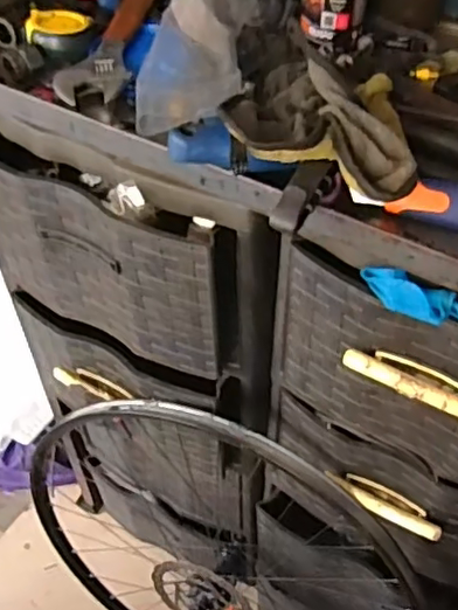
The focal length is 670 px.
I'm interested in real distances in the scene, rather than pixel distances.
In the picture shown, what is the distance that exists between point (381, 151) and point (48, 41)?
1.173 ft

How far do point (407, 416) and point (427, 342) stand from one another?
101mm

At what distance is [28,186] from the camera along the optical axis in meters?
0.686

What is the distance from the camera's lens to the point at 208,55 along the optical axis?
626mm

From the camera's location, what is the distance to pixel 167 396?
2.488 ft

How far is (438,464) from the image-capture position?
62.5cm

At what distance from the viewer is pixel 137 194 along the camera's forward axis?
609 mm

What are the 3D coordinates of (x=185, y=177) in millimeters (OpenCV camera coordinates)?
(-32, -99, 571)

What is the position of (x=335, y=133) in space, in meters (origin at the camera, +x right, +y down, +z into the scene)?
(0.081, -0.122, 0.510)

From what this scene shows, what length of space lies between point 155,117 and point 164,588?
62.0 centimetres

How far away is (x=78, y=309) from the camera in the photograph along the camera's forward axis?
769mm

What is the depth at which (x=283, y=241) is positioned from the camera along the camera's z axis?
609 mm

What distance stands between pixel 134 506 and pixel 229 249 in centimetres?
66.2

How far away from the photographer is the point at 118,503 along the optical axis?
3.819ft

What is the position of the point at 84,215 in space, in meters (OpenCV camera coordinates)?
(-0.132, -0.079, 0.674)

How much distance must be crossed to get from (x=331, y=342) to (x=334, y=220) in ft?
0.463

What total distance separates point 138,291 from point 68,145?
14.3cm

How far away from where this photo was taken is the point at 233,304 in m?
0.690
